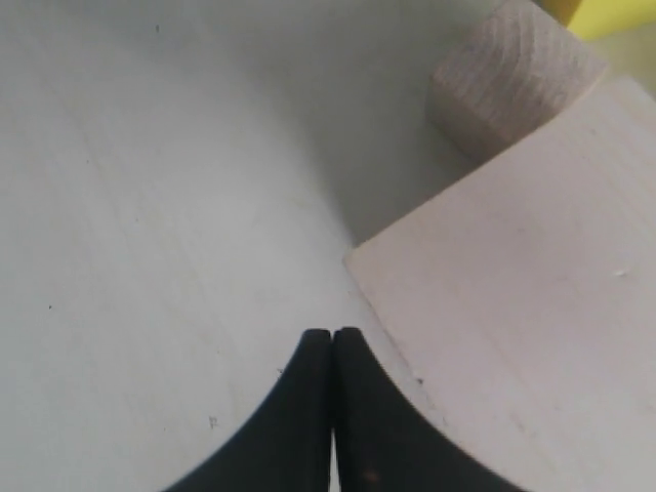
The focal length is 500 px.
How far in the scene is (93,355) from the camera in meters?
0.211

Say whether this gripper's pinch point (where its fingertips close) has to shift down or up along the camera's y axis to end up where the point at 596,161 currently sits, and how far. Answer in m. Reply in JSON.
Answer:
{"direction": "up", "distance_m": 0.048}

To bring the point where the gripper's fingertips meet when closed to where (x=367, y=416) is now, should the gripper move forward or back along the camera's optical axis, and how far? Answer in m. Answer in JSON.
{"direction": "back", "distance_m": 0.040}

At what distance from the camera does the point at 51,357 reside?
0.215 metres

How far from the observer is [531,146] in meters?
0.112

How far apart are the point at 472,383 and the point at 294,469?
54 mm

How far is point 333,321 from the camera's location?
0.645 feet

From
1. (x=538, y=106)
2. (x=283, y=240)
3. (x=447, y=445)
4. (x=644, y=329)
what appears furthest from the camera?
(x=283, y=240)

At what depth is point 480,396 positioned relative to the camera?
0.106 metres

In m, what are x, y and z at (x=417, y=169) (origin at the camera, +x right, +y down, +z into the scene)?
(0.036, -0.023, 0.200)

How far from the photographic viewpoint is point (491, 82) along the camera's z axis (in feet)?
0.529

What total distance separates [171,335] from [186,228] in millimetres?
44

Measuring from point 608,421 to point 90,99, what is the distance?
22.8cm

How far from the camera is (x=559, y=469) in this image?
10.1 cm

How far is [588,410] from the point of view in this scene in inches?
4.00

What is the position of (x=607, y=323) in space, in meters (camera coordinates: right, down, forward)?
(0.057, 0.020, 0.103)

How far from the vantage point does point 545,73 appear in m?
0.158

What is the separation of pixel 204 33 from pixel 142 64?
0.031 metres

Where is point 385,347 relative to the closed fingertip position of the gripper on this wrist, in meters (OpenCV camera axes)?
(0.021, 0.012, 0.071)

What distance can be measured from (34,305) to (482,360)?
0.194 metres

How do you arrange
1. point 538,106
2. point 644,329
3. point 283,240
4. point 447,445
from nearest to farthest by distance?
point 447,445 < point 644,329 < point 538,106 < point 283,240

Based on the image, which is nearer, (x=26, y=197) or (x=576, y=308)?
(x=576, y=308)

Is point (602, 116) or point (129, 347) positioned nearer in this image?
point (602, 116)

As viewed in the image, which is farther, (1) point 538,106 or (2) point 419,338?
(1) point 538,106

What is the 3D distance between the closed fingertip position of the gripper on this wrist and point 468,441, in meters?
0.033

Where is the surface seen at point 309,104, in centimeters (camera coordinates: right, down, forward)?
(-0.7, -5.1, 21.2)

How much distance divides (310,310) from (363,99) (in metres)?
0.088
